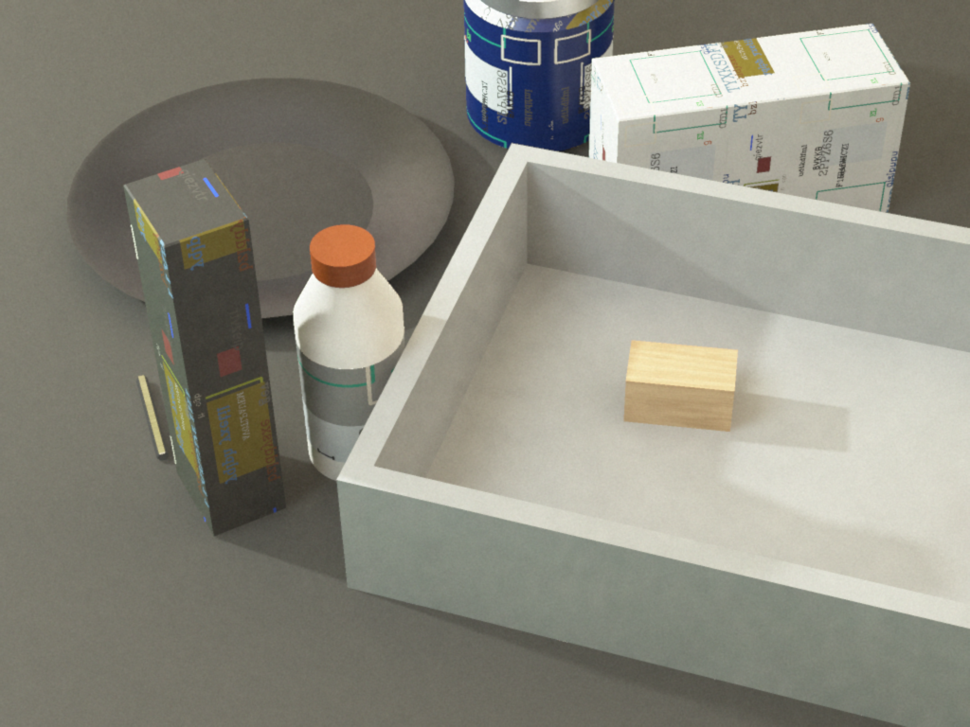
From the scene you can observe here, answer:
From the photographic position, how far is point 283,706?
0.841 m

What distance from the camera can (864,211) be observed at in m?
0.970

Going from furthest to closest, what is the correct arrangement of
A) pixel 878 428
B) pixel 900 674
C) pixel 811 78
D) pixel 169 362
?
pixel 811 78
pixel 878 428
pixel 169 362
pixel 900 674

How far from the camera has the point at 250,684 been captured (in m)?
0.850

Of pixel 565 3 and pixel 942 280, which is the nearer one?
pixel 942 280

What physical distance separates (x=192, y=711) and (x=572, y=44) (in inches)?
17.74

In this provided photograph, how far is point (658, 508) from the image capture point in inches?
36.21

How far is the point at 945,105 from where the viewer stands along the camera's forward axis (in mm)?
1163

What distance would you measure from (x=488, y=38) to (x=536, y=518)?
366 millimetres

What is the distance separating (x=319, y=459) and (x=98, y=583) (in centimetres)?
12.4

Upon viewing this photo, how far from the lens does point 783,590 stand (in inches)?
31.24

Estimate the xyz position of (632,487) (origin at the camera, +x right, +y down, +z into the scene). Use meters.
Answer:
(0.073, 0.062, 0.930)

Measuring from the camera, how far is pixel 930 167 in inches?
44.01

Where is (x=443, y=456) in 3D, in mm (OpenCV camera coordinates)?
(-21, 47, 947)

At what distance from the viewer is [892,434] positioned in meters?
0.954

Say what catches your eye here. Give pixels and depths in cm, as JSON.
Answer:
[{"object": "box", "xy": [760, 114], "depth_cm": 101.8}]

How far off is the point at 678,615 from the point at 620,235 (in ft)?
0.867
